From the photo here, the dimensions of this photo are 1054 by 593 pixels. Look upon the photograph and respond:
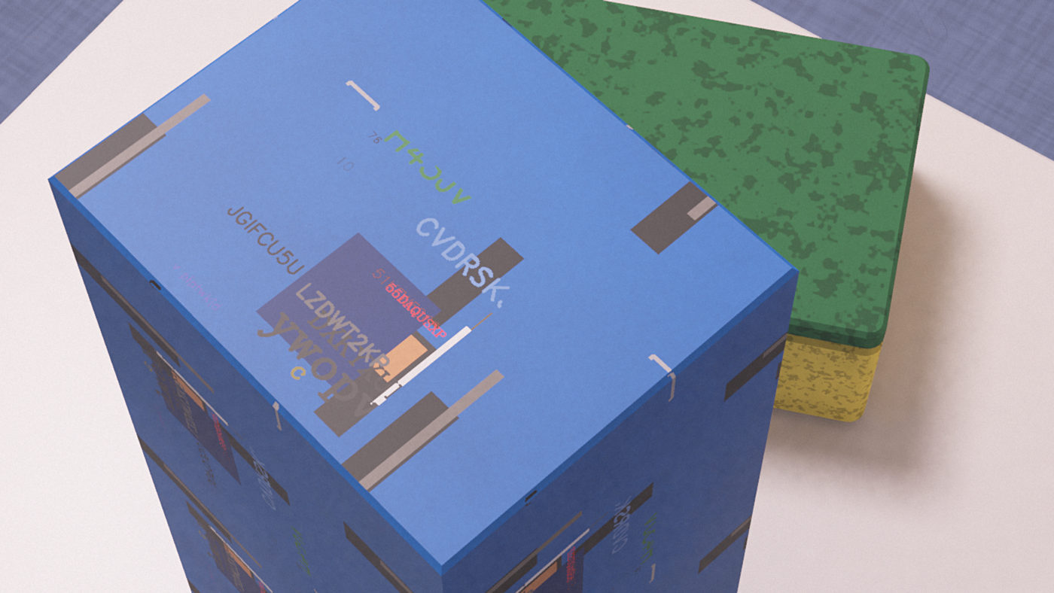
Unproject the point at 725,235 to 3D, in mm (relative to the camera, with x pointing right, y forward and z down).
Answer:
(27, 306, -8)

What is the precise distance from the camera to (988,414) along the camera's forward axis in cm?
48.2

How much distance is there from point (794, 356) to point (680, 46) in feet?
0.24

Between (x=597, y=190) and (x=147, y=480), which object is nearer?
(x=597, y=190)

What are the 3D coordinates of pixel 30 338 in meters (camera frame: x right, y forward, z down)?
(-0.110, 0.493, 0.009)

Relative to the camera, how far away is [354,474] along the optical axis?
288 millimetres

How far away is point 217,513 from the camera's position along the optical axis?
0.37 meters

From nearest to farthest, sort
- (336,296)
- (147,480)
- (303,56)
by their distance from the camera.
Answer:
(336,296) < (303,56) < (147,480)

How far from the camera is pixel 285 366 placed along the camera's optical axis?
11.67 inches

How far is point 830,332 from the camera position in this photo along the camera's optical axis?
448 millimetres

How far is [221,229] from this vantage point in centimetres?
30.7

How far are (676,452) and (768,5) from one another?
1.35 meters

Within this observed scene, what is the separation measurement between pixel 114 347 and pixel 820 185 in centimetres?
17.4

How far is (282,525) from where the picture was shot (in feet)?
1.10

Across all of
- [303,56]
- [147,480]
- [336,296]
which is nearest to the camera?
[336,296]

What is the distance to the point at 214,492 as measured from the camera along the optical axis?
36.0cm

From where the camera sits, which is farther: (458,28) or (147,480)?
(147,480)

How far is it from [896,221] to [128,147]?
0.20 meters

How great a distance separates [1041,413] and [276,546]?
0.20 m

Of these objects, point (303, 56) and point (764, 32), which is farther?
point (764, 32)

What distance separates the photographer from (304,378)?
295 millimetres

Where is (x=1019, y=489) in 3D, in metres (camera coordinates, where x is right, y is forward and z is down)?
(0.105, 0.472, 0.041)

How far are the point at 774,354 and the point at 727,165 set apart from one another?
15.0cm
